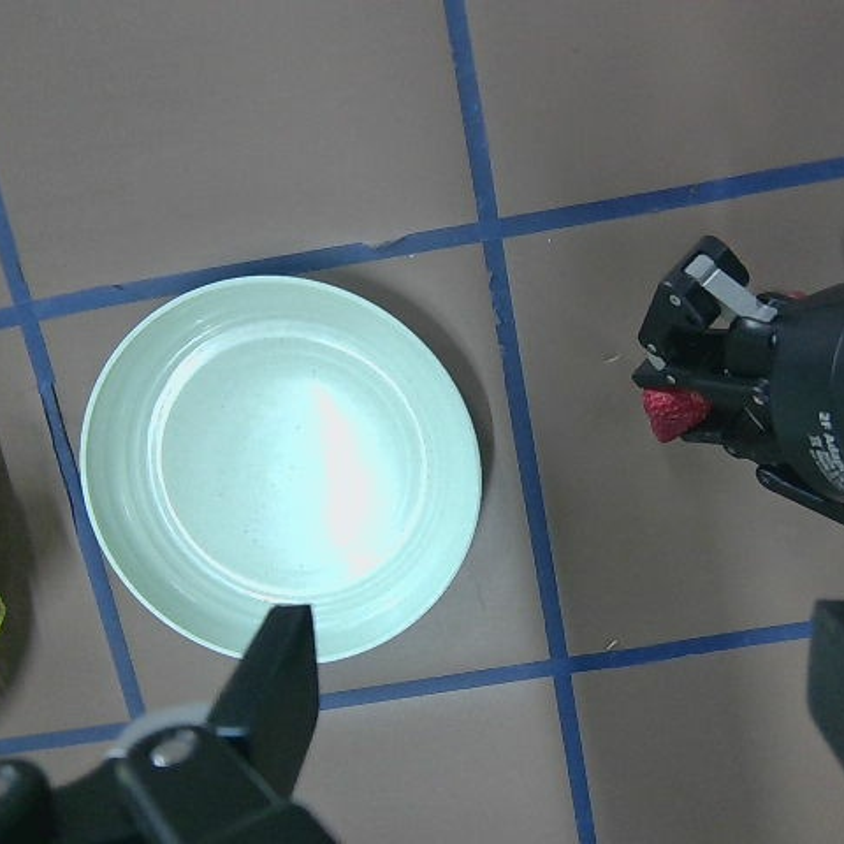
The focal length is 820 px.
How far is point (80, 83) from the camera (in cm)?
39.2
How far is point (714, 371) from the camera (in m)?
0.32
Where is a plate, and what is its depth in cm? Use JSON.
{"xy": [280, 443], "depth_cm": 42.3}
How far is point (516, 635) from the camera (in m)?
0.45
